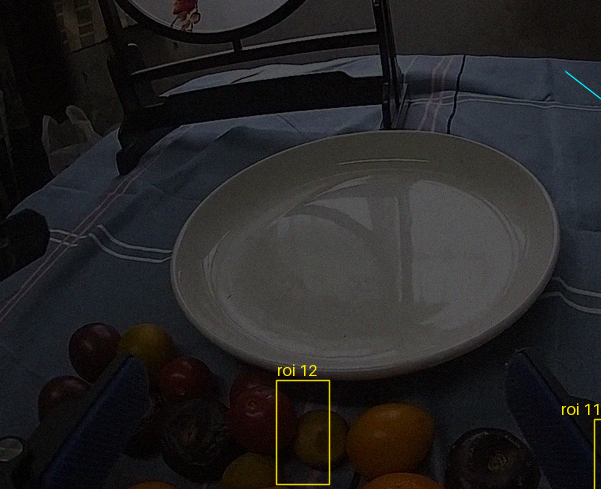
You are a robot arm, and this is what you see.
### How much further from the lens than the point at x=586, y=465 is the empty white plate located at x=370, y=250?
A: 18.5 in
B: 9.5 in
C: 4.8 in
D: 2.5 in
B

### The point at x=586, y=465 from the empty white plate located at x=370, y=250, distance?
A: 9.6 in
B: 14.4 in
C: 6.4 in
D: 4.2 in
A

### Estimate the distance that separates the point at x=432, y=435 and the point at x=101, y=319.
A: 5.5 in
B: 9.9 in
B

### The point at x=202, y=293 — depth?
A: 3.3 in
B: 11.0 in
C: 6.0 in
B

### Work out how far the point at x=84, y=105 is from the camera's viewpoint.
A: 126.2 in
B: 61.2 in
B

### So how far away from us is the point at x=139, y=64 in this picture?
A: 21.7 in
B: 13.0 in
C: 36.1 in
A

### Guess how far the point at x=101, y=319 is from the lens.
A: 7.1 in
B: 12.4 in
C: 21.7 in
B

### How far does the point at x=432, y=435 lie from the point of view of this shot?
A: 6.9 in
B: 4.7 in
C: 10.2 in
A

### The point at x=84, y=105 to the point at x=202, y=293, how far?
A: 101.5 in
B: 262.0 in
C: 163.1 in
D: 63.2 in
D

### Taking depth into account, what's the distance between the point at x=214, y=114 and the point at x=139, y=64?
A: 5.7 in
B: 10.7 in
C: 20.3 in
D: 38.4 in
A

